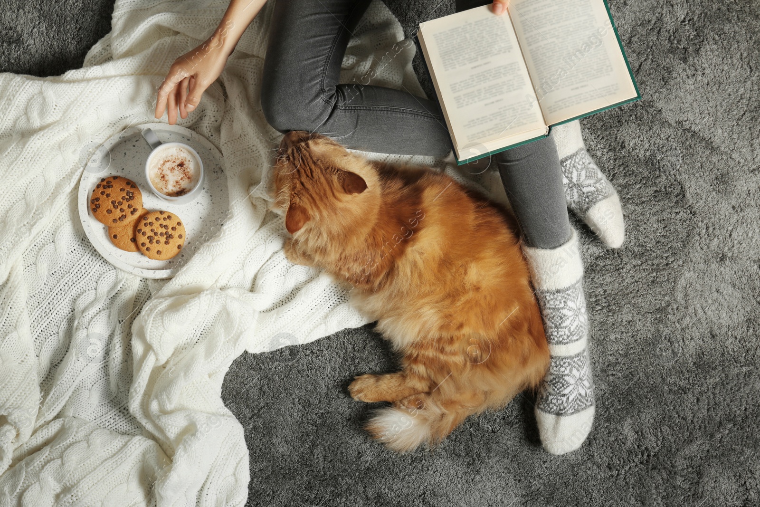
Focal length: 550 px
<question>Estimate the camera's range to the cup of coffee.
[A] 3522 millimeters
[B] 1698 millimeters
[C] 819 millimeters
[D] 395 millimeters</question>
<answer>[C] 819 millimeters</answer>
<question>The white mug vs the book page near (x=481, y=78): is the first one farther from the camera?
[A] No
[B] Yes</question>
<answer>[B] Yes</answer>
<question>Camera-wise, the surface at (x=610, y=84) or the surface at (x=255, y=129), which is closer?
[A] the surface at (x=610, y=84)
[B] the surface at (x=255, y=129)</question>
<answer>[A] the surface at (x=610, y=84)</answer>
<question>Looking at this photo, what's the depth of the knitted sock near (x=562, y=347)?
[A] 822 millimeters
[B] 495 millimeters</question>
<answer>[A] 822 millimeters</answer>
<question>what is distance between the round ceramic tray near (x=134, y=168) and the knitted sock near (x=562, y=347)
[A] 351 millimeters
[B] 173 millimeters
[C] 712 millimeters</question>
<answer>[C] 712 millimeters</answer>
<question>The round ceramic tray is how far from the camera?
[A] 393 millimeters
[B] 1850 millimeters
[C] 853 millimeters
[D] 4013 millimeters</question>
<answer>[C] 853 millimeters</answer>
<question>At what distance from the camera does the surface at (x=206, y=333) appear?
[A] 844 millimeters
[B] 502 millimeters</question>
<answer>[A] 844 millimeters</answer>
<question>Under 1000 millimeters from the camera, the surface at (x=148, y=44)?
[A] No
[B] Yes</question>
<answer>[B] Yes</answer>
